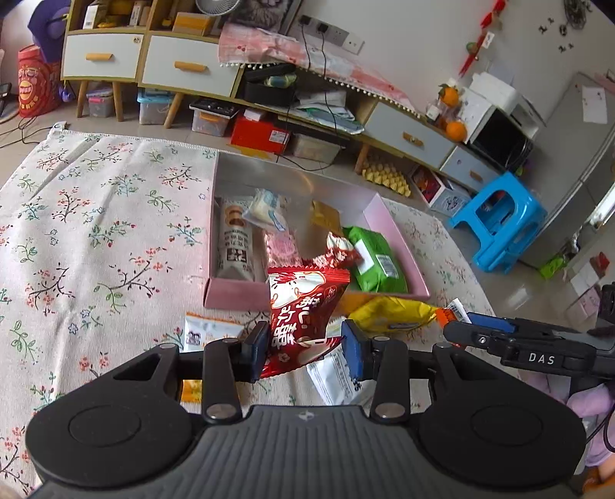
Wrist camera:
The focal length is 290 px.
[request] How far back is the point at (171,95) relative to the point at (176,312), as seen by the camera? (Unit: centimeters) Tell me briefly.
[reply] Roughly 67.2 centimeters.
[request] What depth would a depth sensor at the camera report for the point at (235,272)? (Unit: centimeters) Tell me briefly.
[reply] About 23.9 centimeters.
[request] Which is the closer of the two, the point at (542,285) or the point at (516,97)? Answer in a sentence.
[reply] The point at (516,97) is the nearer one.
